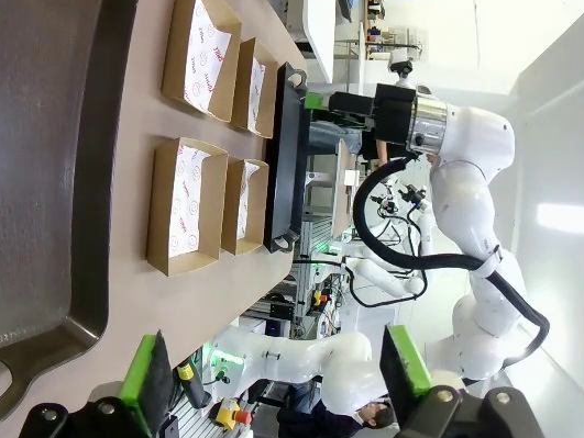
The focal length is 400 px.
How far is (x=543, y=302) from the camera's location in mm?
2897

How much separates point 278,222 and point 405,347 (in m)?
0.749

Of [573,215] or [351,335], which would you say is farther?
[573,215]

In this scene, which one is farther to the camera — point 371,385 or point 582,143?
point 582,143

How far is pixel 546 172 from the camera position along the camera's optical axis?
3101mm

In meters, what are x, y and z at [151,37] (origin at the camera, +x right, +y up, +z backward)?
(-0.139, 0.180, -0.350)

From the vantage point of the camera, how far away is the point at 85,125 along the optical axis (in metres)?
0.274

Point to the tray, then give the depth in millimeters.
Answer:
(17, 158), 216 millimeters

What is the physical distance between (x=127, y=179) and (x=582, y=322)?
308.6cm

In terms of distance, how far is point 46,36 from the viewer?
0.221 meters

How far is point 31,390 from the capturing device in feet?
0.775

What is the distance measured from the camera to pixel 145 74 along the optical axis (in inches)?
13.94

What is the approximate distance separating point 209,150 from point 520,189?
154.45 inches

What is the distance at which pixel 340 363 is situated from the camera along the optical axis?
0.921m

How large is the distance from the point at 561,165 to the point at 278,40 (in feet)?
10.249

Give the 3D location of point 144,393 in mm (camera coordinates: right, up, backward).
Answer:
(-41, -50, -100)

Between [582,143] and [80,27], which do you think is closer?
[80,27]

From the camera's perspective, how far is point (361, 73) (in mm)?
3996
